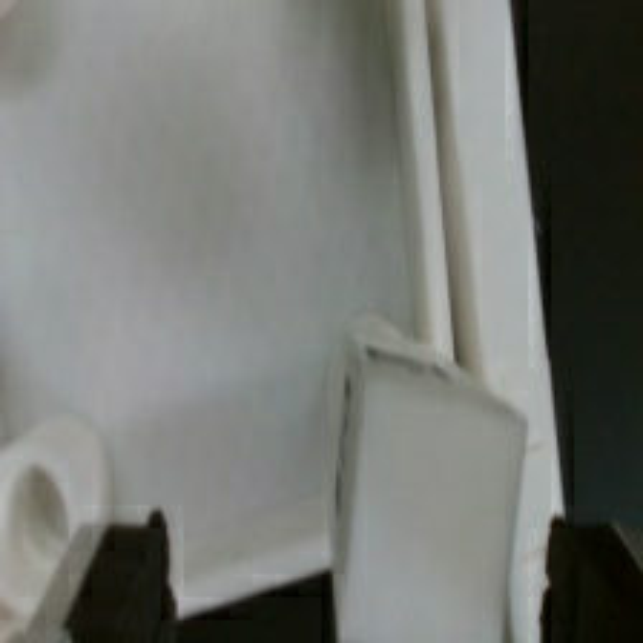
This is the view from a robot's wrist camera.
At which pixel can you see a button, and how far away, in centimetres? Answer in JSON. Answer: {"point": null, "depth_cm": null}
What's the depth to the round socket at (41,506) in centimetres? Answer in JSON. Answer: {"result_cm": 17.0}
What distance is the spot at (432,305) from the camera at in centimetres? Answer in JSON. Answer: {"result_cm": 14.7}
